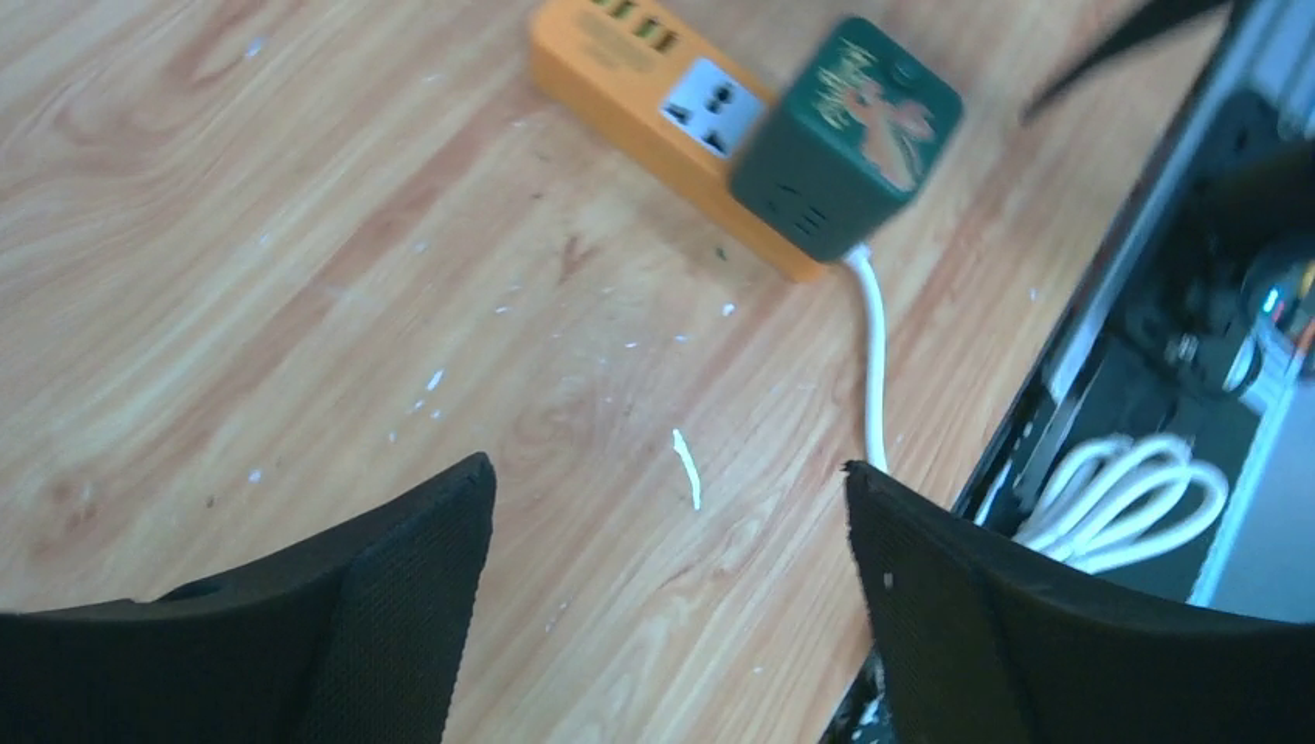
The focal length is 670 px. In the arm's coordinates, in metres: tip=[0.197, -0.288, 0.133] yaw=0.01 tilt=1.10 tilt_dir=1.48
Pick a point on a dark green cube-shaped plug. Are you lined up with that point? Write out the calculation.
Dark green cube-shaped plug: at (838, 158)
Spot straight below the gripper: (602, 490)
Gap right in the picture ≈ 0.061 m
Gap up in the picture ≈ 0.103 m
Picture right, in the arm's axes = (cos(yaw), sin(yaw)) = (cos(0.01), sin(0.01)) = (1.000, 0.010)
Picture up, in the arm's axes = (-sin(yaw), cos(yaw)) = (-0.010, 1.000)
Move = gap right · picture right + gap up · picture up = 0.061 · (1.000, 0.010) + 0.103 · (-0.010, 1.000) = (0.060, 0.104) m
New position = tip + move = (0.197, -0.288) + (0.060, 0.104) = (0.257, -0.184) m
Length of the move = √(0.060² + 0.104²) = 0.120 m
Lined up (within 0.02 m)? 0.120 ≥ 0.02, so no
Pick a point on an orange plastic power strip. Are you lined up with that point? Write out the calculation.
Orange plastic power strip: at (645, 81)
Spot straight below the gripper: (602, 490)
Gap right in the picture ≈ 0.006 m
Gap up in the picture ≈ 0.161 m
Picture right, in the arm's axes = (cos(yaw), sin(yaw)) = (cos(0.01), sin(0.01)) = (1.000, 0.010)
Picture up, in the arm's axes = (-sin(yaw), cos(yaw)) = (-0.010, 1.000)
Move = gap right · picture right + gap up · picture up = 0.006 · (1.000, 0.010) + 0.161 · (-0.010, 1.000) = (0.004, 0.161) m
New position = tip + move = (0.197, -0.288) + (0.004, 0.161) = (0.201, -0.127) m
Length of the move = √(0.004² + 0.161²) = 0.161 m
Lined up (within 0.02 m)? 0.161 ≥ 0.02, so no
